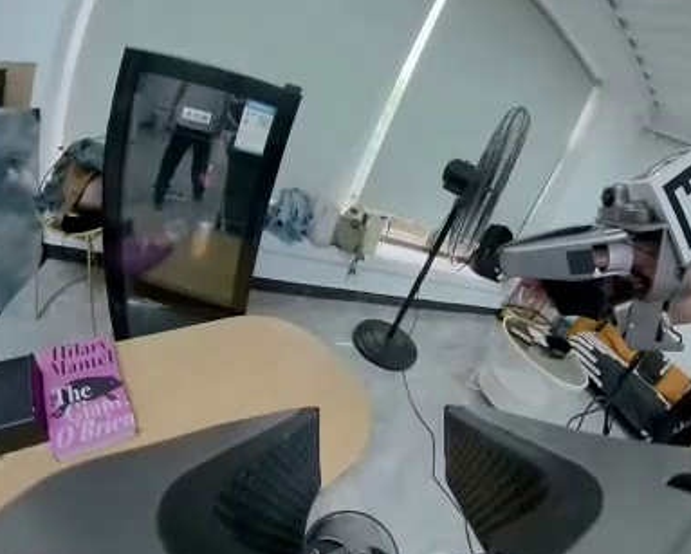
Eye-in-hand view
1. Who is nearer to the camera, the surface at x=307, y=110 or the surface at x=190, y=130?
The surface at x=190, y=130.
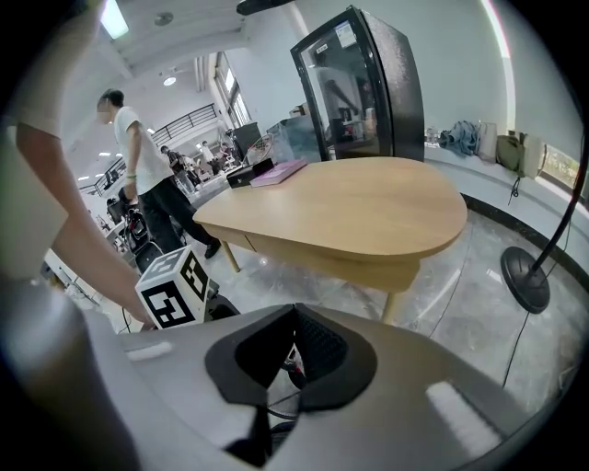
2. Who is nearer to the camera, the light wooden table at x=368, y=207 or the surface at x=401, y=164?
The light wooden table at x=368, y=207.
